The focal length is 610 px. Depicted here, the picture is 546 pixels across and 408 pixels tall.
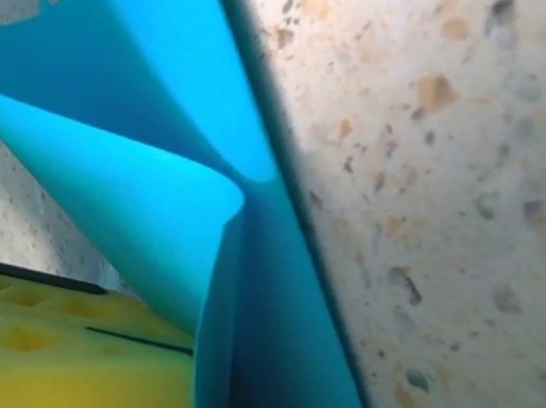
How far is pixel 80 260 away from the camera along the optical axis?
157mm

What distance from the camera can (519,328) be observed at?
5.5 centimetres

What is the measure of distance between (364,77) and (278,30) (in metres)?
0.015

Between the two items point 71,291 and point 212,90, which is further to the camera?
point 71,291

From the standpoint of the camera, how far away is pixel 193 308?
0.094 metres

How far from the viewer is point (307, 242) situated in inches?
2.99

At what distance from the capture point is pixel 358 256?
69 millimetres

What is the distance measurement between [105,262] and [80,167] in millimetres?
47

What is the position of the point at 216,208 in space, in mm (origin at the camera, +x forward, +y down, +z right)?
(79, 1, -7)

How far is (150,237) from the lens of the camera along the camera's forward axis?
9.4 centimetres

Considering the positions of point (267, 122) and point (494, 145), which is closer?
point (494, 145)

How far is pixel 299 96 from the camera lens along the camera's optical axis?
0.072 meters

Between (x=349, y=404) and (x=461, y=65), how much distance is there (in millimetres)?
40

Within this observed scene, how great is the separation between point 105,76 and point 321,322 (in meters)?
0.053

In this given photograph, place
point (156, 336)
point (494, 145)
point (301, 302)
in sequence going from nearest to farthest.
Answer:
point (494, 145)
point (301, 302)
point (156, 336)

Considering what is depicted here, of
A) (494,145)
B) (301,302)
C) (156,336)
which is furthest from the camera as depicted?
(156,336)

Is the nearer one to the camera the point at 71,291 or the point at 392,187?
the point at 392,187

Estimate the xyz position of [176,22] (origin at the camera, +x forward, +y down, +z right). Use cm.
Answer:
(8.0, -2.4, -1.3)

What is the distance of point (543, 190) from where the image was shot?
0.051m

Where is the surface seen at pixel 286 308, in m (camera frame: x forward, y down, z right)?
(0.075, 0.013, 0.002)

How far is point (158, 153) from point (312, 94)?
0.080ft

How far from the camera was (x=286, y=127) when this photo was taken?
0.247 ft

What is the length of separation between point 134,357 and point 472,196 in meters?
0.054
